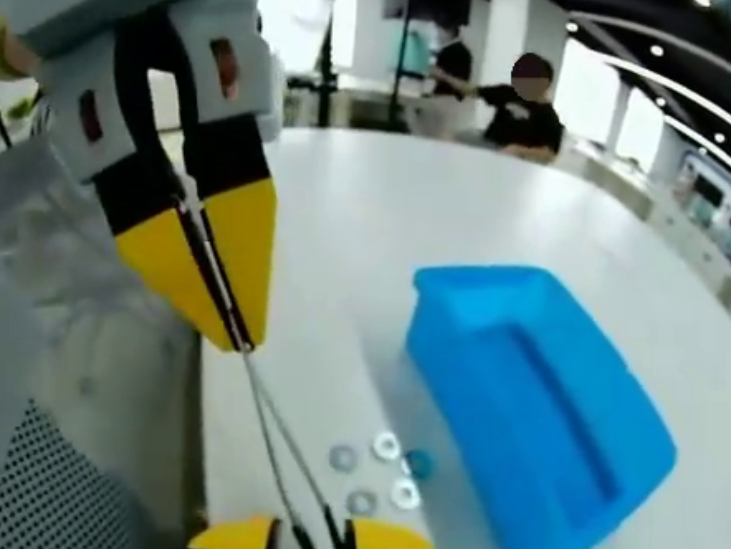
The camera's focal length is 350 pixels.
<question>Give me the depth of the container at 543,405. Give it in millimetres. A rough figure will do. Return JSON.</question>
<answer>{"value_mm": 200}</answer>
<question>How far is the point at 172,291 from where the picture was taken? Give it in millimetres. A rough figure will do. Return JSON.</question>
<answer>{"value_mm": 90}</answer>
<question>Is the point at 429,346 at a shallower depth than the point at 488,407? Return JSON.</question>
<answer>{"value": false}</answer>
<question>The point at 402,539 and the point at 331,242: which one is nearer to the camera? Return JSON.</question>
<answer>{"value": "point at 402,539"}</answer>
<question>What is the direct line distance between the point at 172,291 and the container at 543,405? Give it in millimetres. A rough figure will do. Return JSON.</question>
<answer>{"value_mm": 220}</answer>
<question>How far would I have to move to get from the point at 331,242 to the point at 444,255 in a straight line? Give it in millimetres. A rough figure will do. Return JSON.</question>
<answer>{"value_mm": 107}</answer>
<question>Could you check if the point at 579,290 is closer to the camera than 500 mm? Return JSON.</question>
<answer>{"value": true}</answer>
